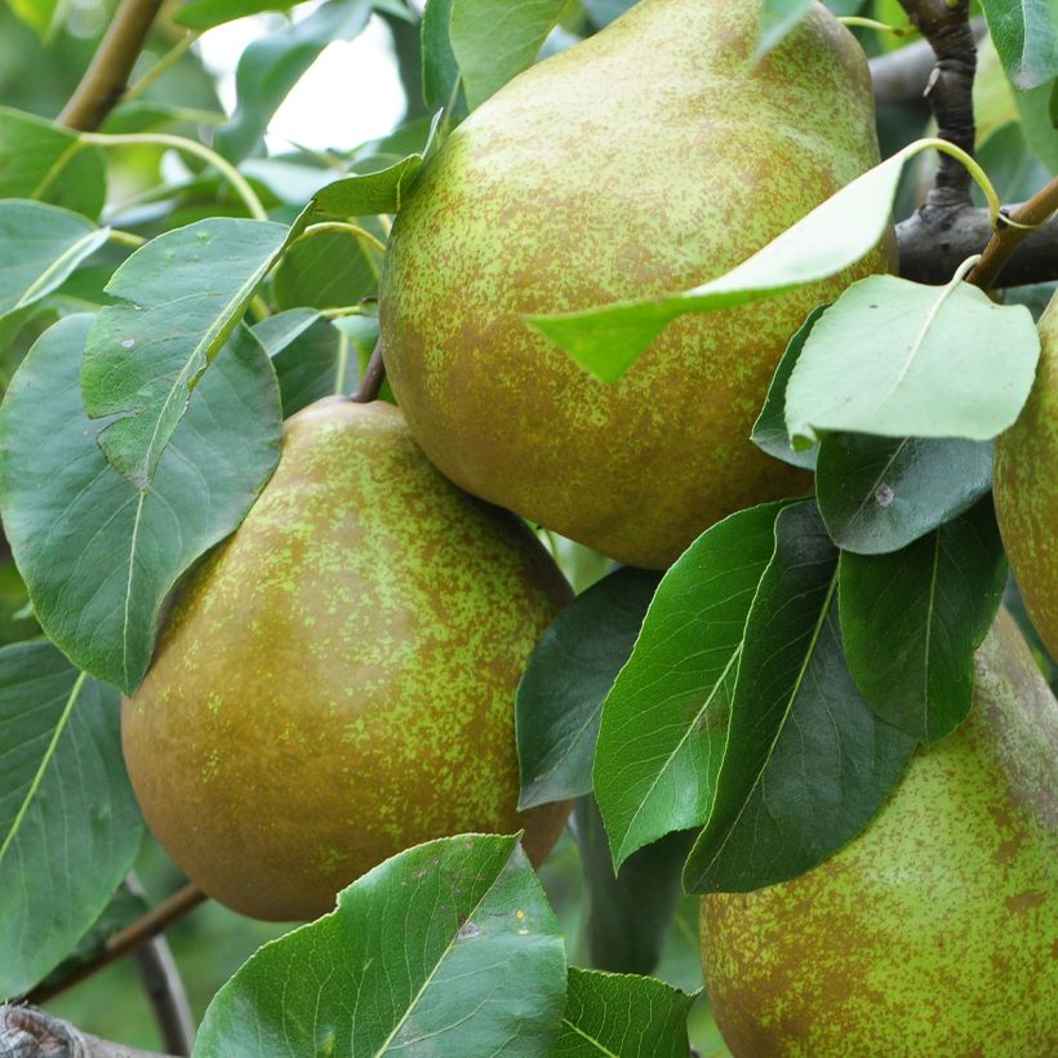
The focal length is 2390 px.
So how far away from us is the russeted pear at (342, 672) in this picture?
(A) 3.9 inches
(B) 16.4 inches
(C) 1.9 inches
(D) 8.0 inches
B

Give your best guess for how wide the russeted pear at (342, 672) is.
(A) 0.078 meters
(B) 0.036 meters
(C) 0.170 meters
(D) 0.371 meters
A

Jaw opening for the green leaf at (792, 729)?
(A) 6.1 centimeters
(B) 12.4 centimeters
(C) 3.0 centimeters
C

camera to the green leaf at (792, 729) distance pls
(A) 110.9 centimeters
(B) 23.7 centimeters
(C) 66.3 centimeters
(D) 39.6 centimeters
D

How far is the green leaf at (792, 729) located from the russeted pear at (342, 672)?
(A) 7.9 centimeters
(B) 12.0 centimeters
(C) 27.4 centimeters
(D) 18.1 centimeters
A

